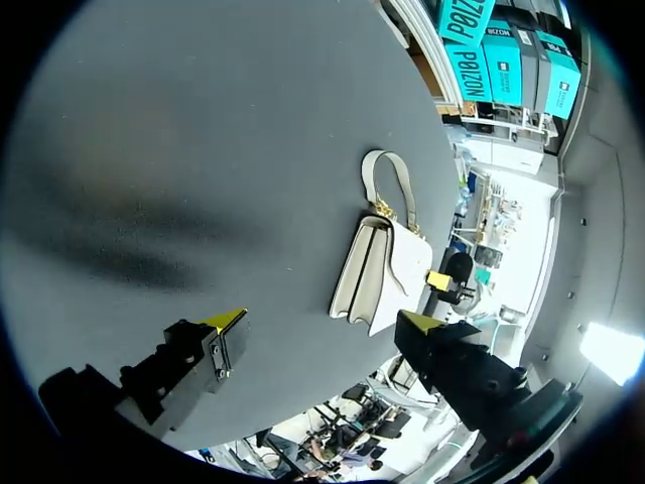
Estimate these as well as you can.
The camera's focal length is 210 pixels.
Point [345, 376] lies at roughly 36.8 centimetres from the camera.
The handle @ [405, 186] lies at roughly 31.0 centimetres from the camera.
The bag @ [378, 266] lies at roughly 24.4 centimetres from the camera.
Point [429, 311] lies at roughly 103.5 centimetres from the camera.
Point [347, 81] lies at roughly 17.7 centimetres from the camera.
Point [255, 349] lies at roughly 18.7 centimetres from the camera.
